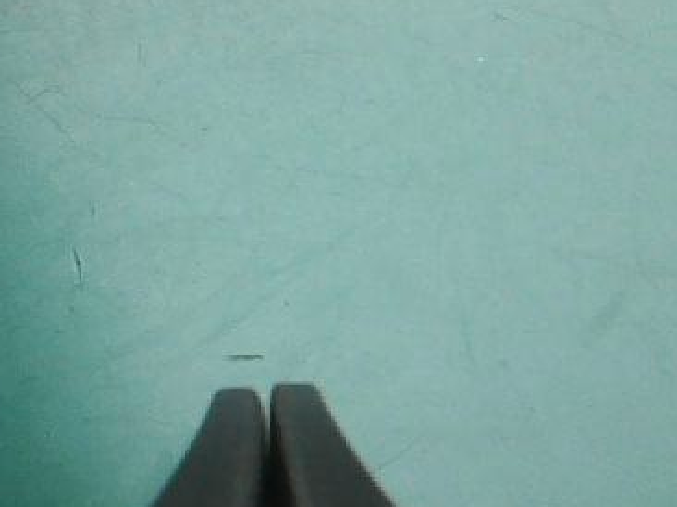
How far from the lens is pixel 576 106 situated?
27.8 cm

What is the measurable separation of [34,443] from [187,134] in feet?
0.307

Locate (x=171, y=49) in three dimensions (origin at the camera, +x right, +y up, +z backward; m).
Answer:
(-0.050, 0.061, -0.267)

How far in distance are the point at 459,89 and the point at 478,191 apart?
0.033m

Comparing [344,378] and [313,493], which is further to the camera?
[344,378]

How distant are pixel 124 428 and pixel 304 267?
6.3 centimetres

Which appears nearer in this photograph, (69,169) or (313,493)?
(313,493)

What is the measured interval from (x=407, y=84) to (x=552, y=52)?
0.152 ft

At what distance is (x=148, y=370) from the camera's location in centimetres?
23.2

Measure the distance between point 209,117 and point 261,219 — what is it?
0.035 meters

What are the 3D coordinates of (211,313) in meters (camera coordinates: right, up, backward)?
(-0.033, -0.016, -0.240)

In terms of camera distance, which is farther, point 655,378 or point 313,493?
point 655,378

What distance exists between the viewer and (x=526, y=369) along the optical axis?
0.247 meters

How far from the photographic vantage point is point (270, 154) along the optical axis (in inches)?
10.19

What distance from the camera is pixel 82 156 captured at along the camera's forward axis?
25.1 centimetres

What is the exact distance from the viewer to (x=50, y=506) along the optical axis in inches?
8.58

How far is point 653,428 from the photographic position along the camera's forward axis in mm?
246

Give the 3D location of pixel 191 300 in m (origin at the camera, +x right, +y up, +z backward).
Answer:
(-0.039, -0.013, -0.240)

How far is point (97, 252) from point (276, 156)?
0.188ft

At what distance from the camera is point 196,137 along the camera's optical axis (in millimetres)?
257

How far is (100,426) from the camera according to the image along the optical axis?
22.6cm
